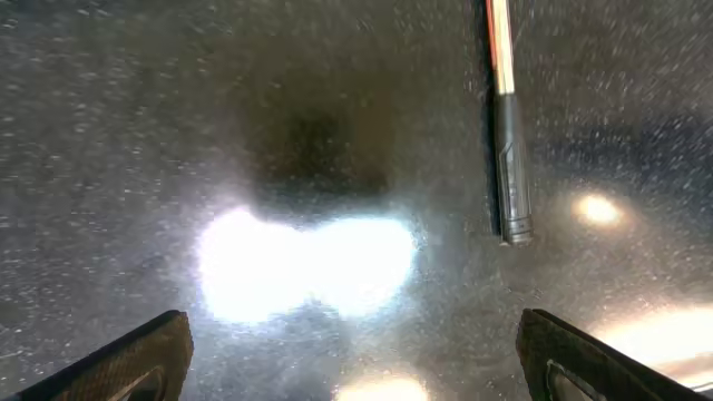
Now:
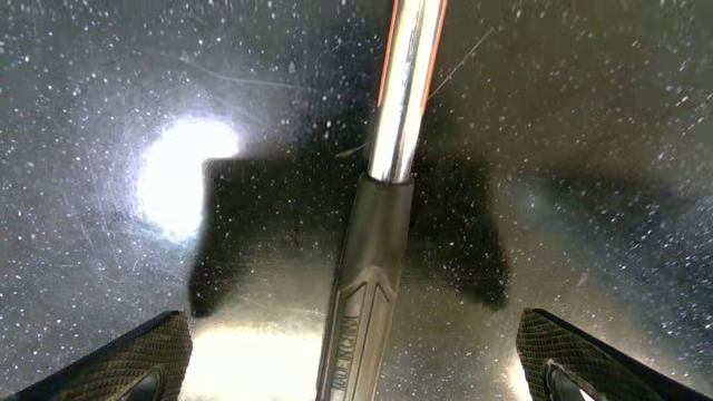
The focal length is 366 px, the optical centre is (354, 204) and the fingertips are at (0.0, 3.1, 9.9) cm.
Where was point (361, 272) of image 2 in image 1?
[508, 137]
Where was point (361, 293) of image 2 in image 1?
[511, 149]
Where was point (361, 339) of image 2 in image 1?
[517, 173]
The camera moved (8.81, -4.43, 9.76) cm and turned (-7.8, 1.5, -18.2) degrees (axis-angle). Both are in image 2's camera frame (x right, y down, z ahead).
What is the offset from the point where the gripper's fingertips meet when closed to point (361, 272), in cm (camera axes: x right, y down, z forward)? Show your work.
Same point in image 1: (508, 137)
Lens distortion: small
Corrected for the turn = (508, 137) rotated by (7.8, -1.5, 18.2) degrees = (522, 137)
Parallax in x = 522 − 361 = 161 px
Pixels from centre = 522 − 354 = 168 px
Depth = (focal length × move right − pixels from centre × move ahead) ÷ parallax = (366 × 8.81 − 168 × 9.76) ÷ 161 = (3224.46 − 1639.68) ÷ 161 = 1584.78 ÷ 161 = 9.8 cm
Right of the camera = (x − centre x) × depth ÷ focal length = (361 − 354) × 9.8 ÷ 366 = 0.2 cm
Down from the camera = (y − centre y) × depth ÷ focal length = (272 − 204) × 9.8 ÷ 366 = 1.8 cm
Offset = (right, down, depth) − fingertips = (0.2, 1.8, 9.8) − (0.0, 3.1, 9.9) = (0.2, -1.3, -0.1) cm
Between the fingers? maybe
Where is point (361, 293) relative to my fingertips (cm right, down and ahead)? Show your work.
Same point in image 1: (511, 149)
Lens distortion: small
Corrected for the turn = (511, 149) rotated by (7.8, -1.5, 18.2) degrees = (520, 150)
Parallax in x = 520 − 361 = 159 px
Pixels from centre = 520 − 354 = 166 px
Depth = (focal length × move right − pixels from centre × move ahead) ÷ parallax = (366 × 8.81 − 166 × 9.76) ÷ 159 = (3224.46 − 1620.16) ÷ 159 = 1604.3 ÷ 159 = 10.1 cm
Right of the camera = (x − centre x) × depth ÷ focal length = (361 − 354) × 10.1 ÷ 366 = 0.2 cm
Down from the camera = (y − centre y) × depth ÷ focal length = (293 − 204) × 10.1 ÷ 366 = 2.5 cm
Offset = (right, down, depth) − fingertips = (0.2, 2.5, 10.1) − (0.0, 3.1, 9.9) = (0.2, -0.6, 0.2) cm
Between the fingers? yes
